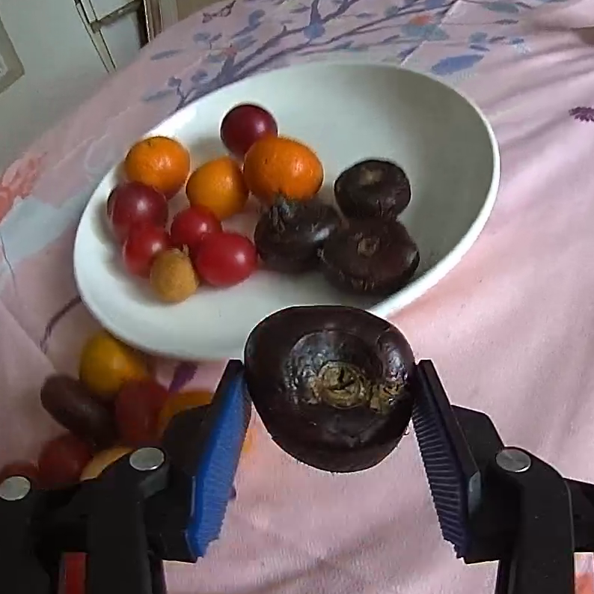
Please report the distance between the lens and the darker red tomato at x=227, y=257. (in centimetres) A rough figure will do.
Roughly 23 centimetres.
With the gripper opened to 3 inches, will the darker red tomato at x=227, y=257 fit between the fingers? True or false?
True.
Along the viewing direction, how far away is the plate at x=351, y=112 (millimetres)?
Roughly 326 millimetres.
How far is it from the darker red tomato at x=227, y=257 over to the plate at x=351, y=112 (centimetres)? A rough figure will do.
Roughly 16 centimetres.
